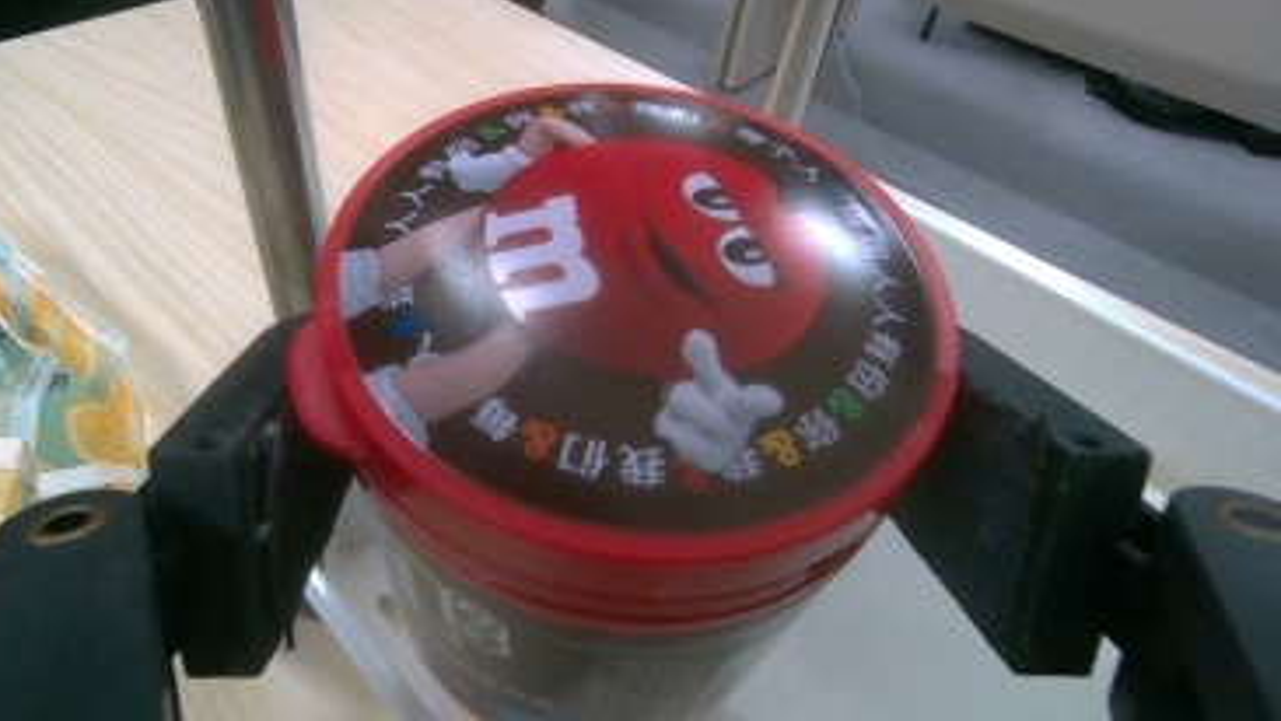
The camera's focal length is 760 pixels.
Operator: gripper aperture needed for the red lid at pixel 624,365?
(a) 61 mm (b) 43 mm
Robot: (a) 61 mm
